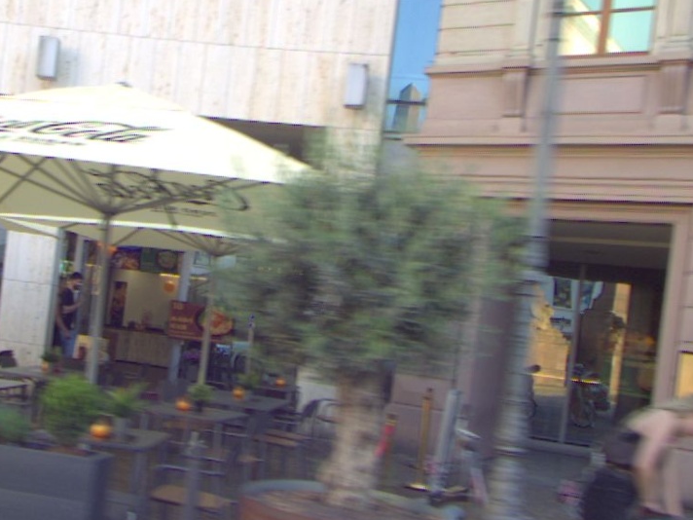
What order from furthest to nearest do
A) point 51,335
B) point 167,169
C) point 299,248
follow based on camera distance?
point 51,335 > point 167,169 > point 299,248

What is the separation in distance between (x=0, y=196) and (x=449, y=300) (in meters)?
5.81

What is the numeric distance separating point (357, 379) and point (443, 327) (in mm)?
416

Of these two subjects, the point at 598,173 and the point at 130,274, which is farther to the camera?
the point at 130,274

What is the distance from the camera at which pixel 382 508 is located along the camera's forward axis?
455 centimetres

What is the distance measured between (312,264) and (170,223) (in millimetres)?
5088

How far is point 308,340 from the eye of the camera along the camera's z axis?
4.29m

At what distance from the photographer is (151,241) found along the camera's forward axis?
12620 mm

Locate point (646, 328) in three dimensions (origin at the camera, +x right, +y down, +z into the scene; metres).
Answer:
(4.58, 1.08, 16.13)

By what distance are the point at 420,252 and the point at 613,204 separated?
8705 millimetres

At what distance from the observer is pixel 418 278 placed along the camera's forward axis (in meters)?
3.97

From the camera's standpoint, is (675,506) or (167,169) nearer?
(167,169)

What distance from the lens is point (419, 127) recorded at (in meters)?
4.22

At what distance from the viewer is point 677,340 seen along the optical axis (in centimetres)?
1171

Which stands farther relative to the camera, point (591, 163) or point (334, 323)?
point (591, 163)

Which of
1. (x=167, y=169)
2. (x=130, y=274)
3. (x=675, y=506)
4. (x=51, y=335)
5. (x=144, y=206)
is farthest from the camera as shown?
(x=130, y=274)

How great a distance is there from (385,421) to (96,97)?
3423mm

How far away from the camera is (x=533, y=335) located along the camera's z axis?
4347 millimetres

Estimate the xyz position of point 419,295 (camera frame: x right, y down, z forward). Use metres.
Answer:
(0.26, 0.14, 3.81)

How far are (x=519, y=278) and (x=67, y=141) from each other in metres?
2.65

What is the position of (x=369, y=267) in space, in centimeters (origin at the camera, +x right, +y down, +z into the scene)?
(8, 3, 402)

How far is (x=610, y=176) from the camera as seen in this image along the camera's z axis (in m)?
12.1

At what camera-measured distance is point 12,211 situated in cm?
891
